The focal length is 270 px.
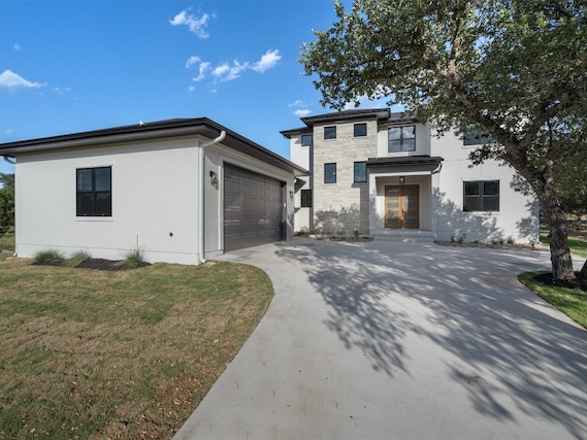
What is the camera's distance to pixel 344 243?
12.2m

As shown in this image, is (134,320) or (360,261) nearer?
(134,320)

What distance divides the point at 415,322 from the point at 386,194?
13.5 m

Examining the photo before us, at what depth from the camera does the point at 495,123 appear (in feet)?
19.1

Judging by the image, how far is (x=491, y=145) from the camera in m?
7.59

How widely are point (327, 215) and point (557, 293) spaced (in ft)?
39.7

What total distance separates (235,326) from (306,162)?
1549 cm

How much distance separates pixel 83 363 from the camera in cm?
284

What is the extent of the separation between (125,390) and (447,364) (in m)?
3.13

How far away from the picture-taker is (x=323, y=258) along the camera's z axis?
27.2ft

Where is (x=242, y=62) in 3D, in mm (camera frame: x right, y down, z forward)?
(-2297, -7126, 12361)

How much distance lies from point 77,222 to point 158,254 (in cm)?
336

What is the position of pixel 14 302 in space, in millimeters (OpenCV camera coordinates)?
(-4896, 1450, 4718)

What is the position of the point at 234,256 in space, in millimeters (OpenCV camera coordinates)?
(-1791, 1095, 8283)

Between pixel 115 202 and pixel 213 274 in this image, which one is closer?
pixel 213 274

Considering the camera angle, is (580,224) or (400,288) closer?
(400,288)

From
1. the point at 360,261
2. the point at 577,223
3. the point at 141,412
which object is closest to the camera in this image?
the point at 141,412

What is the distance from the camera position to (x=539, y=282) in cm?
575

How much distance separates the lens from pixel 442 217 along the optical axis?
45.4 ft

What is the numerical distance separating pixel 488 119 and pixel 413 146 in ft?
35.0

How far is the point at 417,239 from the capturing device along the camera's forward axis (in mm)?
13415

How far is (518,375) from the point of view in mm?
2688

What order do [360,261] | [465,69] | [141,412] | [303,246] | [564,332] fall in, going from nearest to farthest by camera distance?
[141,412]
[564,332]
[465,69]
[360,261]
[303,246]
